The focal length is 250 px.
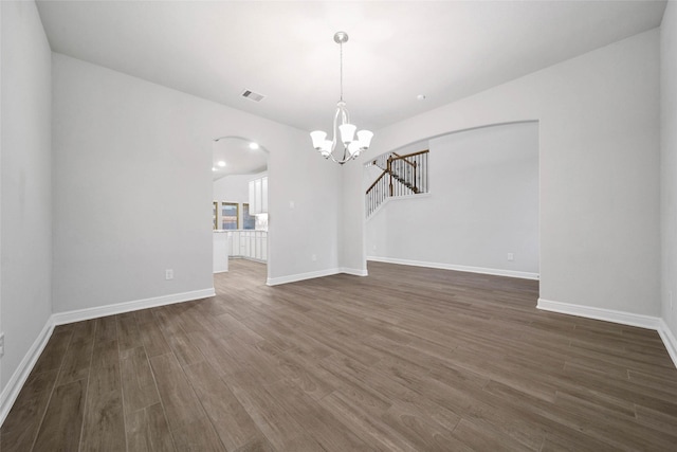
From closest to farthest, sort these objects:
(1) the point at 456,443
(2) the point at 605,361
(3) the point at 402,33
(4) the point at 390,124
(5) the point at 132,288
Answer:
(1) the point at 456,443 < (2) the point at 605,361 < (3) the point at 402,33 < (5) the point at 132,288 < (4) the point at 390,124

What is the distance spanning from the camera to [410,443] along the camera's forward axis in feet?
3.75

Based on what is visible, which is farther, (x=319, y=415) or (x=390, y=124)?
(x=390, y=124)

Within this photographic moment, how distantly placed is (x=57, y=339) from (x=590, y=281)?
526 centimetres

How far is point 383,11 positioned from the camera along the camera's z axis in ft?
7.12

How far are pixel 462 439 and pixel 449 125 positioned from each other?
3789 millimetres

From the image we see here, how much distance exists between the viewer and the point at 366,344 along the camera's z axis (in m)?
2.13

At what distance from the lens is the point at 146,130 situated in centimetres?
315

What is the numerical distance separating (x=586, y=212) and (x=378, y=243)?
492 centimetres

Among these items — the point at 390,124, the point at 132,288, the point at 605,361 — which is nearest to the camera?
the point at 605,361

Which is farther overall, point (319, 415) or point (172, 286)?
point (172, 286)

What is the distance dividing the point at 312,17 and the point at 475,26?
1.50 metres

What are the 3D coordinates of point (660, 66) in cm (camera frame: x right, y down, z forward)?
(303, -150, 239)

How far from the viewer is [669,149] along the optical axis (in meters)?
2.16

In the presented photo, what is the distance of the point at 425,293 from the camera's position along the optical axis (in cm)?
375

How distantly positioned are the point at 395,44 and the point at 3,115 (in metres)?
3.00

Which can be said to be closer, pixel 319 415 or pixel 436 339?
pixel 319 415

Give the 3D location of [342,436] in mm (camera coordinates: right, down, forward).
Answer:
(17, 982, 1184)

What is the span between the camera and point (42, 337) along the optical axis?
84.9 inches

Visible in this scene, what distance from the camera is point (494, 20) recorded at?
2275 millimetres

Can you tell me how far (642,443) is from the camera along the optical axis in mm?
1145

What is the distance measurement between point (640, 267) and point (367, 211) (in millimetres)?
5862

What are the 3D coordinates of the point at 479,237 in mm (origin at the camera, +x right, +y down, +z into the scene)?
(3037, 250, 5457)
